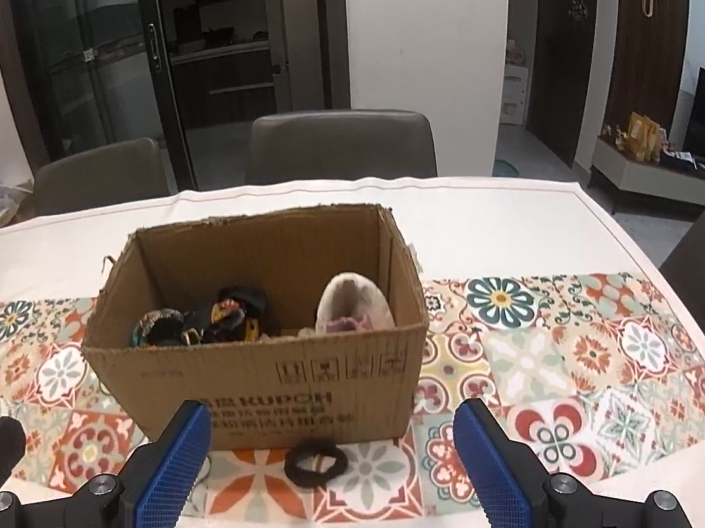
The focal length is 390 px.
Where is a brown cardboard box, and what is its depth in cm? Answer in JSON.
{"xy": [344, 387], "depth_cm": 26.1}
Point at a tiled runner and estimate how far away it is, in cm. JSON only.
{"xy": [587, 367], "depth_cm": 36.9}
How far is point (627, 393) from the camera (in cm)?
33.4
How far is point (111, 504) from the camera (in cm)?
6.7
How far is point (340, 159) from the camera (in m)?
0.73
